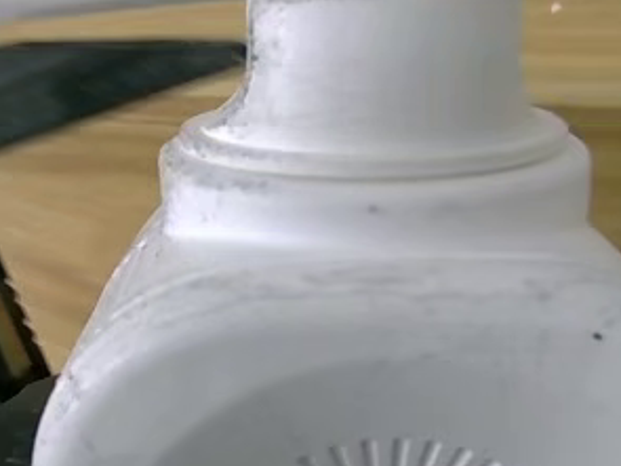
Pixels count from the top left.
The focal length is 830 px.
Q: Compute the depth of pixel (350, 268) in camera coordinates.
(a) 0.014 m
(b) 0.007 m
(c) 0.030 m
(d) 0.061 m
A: (d)
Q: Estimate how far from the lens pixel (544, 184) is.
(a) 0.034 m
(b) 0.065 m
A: (b)
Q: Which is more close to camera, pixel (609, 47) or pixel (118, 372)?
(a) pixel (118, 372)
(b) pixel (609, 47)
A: (a)
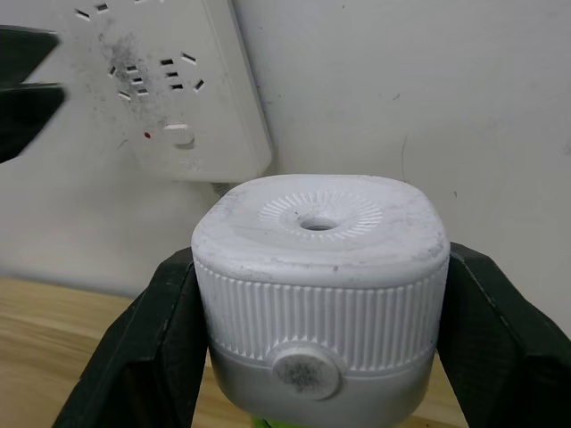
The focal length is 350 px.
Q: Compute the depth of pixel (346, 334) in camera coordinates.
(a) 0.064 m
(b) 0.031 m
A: (a)
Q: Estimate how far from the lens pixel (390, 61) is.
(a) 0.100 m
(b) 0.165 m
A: (b)
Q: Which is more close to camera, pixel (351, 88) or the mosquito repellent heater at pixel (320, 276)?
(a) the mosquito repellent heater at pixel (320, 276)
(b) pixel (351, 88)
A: (a)
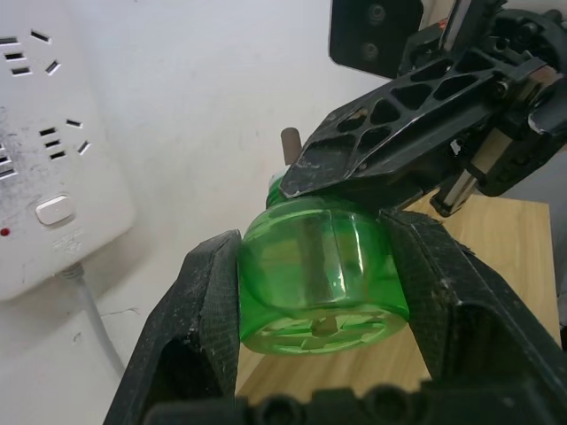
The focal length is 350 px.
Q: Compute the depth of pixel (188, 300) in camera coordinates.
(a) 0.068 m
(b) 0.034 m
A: (a)
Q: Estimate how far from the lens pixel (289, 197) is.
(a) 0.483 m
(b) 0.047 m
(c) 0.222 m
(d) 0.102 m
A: (d)
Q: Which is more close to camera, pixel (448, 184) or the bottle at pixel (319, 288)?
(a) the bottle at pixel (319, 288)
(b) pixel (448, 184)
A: (a)
